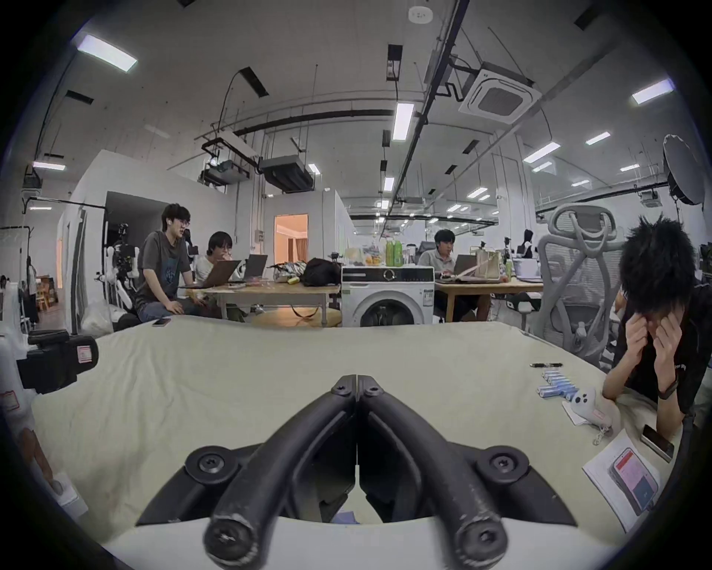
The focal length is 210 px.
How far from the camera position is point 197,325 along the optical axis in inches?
34.72

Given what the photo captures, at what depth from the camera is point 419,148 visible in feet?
20.558

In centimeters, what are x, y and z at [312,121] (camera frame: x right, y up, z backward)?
(-125.7, 469.3, -480.5)

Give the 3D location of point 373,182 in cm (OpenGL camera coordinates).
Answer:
(69.1, 407.5, -769.1)

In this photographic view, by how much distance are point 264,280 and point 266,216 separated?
5496 millimetres

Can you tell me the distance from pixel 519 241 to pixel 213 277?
6885 mm

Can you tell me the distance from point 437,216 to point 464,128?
3.535 metres

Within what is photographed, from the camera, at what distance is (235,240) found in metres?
5.432

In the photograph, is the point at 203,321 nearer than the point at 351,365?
No

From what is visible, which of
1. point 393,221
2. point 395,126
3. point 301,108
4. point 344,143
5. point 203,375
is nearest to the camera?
point 203,375

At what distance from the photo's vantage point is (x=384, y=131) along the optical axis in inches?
213.01

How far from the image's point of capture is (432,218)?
7481 mm

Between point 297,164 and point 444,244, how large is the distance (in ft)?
14.258

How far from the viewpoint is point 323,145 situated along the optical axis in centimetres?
597.4

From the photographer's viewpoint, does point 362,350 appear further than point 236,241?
No

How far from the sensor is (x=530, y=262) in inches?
59.94

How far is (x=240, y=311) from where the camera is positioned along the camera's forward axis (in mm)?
1554

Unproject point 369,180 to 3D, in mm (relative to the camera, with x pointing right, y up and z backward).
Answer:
(529, 4141, -7661)

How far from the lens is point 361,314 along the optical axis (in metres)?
1.315

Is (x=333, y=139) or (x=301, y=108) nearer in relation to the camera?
(x=301, y=108)

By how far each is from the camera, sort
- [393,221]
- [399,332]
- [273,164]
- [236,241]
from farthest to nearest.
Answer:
[393,221], [236,241], [273,164], [399,332]

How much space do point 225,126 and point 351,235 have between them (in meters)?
5.796

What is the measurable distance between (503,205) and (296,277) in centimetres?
664.8
